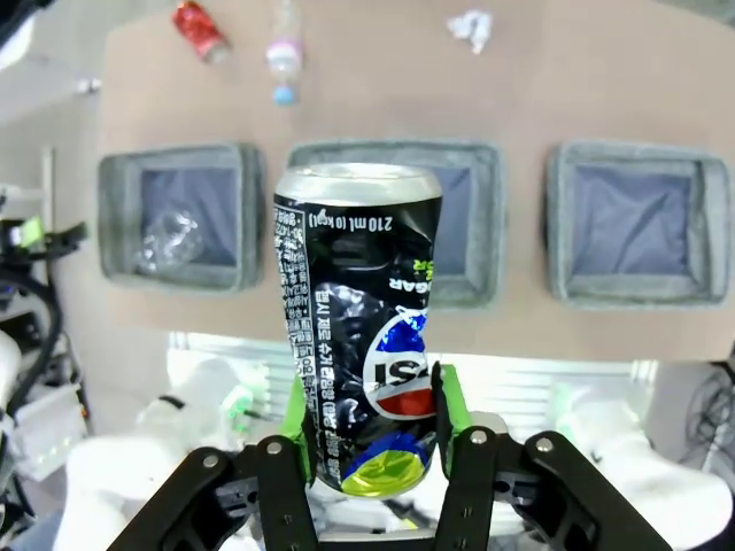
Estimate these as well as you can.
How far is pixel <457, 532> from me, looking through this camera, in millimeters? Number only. 74
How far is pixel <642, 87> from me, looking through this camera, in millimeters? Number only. 495
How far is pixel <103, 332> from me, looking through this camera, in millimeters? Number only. 1859
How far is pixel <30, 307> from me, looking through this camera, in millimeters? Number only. 1696
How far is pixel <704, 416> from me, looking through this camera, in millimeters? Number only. 1378
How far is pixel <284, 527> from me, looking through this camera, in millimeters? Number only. 79
